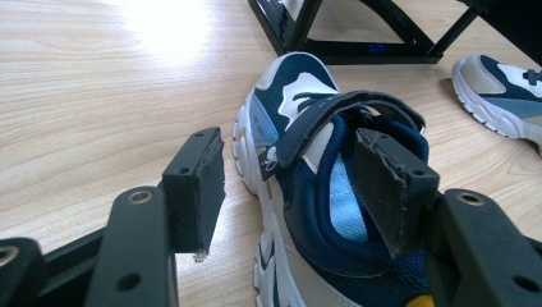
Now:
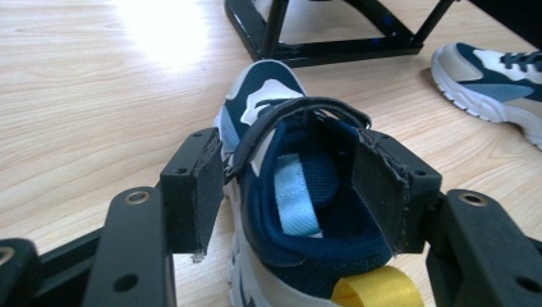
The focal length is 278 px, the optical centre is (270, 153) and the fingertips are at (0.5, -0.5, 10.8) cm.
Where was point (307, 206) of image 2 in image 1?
[354, 210]
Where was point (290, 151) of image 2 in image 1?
[342, 148]
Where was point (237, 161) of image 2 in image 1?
[284, 155]
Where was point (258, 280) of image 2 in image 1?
[300, 288]
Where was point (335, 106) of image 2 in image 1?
[392, 104]
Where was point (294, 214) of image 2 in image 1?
[341, 217]
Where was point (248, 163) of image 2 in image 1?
[299, 157]
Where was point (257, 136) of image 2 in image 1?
[311, 128]
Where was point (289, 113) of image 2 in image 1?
[346, 106]
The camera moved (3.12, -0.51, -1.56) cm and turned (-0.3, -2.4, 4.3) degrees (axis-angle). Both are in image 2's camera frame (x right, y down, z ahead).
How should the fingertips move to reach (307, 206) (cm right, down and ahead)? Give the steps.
Same point in image 1: (354, 210)
Lens distortion: small
With the camera's turn undone = (354, 210) rotated by (0.3, 2.4, -4.3) degrees = (371, 202)
Disparity in x = 371 − 307 = 64 px
Pixels from centre = 371 − 270 = 101 px
Depth = (focal length × move right − pixels from centre × move ahead) / disparity = (278 × 3.12 − 101 × (-1.56)) / 64 = (867.36 − (-157.56)) / 64 = 1024.92 / 64 = 16.0 cm
Right of the camera = (x − centre x) × depth / focal length = (307 − 270) × 16.0 / 278 = 2.1 cm
Down from the camera = (y − centre y) × depth / focal length = (206 − 153) × 16.0 / 278 = 3.1 cm
Offset = (right, down, depth) − fingertips = (2.1, 3.1, 16.0) − (0.5, -0.5, 10.8) = (1.6, 3.6, 5.2) cm
Between the fingers? no
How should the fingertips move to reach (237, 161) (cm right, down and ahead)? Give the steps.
Same point in image 1: (284, 155)
Lens distortion: small
With the camera's turn undone = (284, 155) rotated by (0.3, 2.4, -4.3) degrees = (296, 152)
Disparity in x = 296 − 237 = 59 px
Pixels from centre = 296 − 270 = 26 px
Depth = (focal length × move right − pixels from centre × move ahead) / disparity = (278 × 3.12 − 26 × (-1.56)) / 59 = (867.36 − (-40.56)) / 59 = 907.92 / 59 = 15.4 cm
Right of the camera = (x − centre x) × depth / focal length = (237 − 270) × 15.4 / 278 = -1.8 cm
Down from the camera = (y − centre y) × depth / focal length = (161 − 153) × 15.4 / 278 = 0.4 cm
Offset = (right, down, depth) − fingertips = (-1.8, 0.4, 15.4) − (0.5, -0.5, 10.8) = (-2.3, 0.9, 4.6) cm
Between the fingers? no
